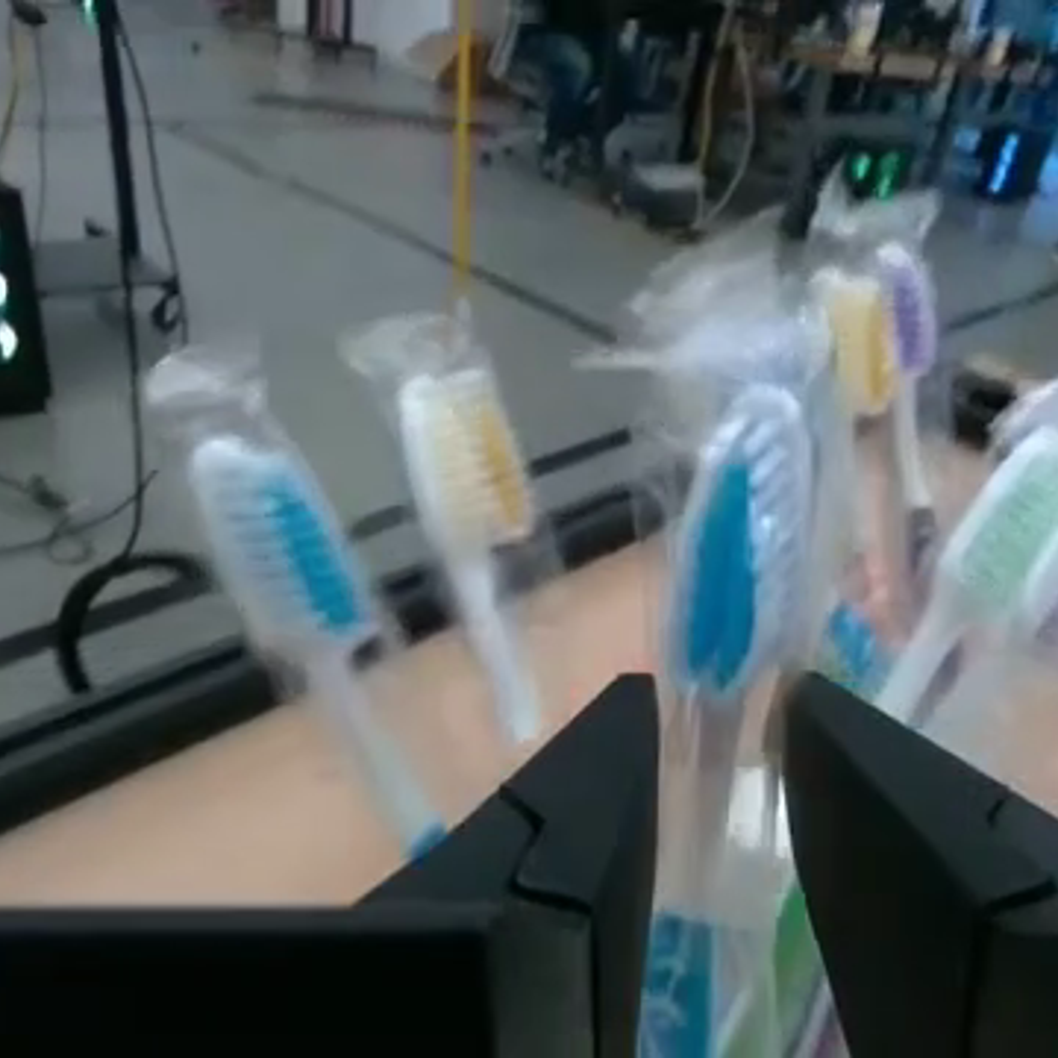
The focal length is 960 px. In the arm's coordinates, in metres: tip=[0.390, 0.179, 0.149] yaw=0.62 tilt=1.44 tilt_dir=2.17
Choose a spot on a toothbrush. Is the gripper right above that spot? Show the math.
Toothbrush: at (286, 571)
Spot straight below the gripper: below the picture
Gap right in the picture: about -0.054 m
Gap up in the picture: about 0.016 m
Picture right, in the arm's axes = (cos(yaw), sin(yaw)) = (cos(0.62), sin(0.62)) = (0.814, 0.581)
Picture up, in the arm's axes = (-sin(yaw), cos(yaw)) = (-0.581, 0.814)
Move = gap right * picture right + gap up * picture up = -0.054 * (0.814, 0.581) + 0.016 * (-0.581, 0.814) = (-0.053, -0.018) m
Goal = tip + move = (0.390, 0.179) + (-0.053, -0.018) = (0.337, 0.161) m
Distance to move = sqrt((-0.053)^2 + (-0.018)^2) = 0.056 m
Lined up (within 0.02 m)? 0.056 >= 0.02, so no
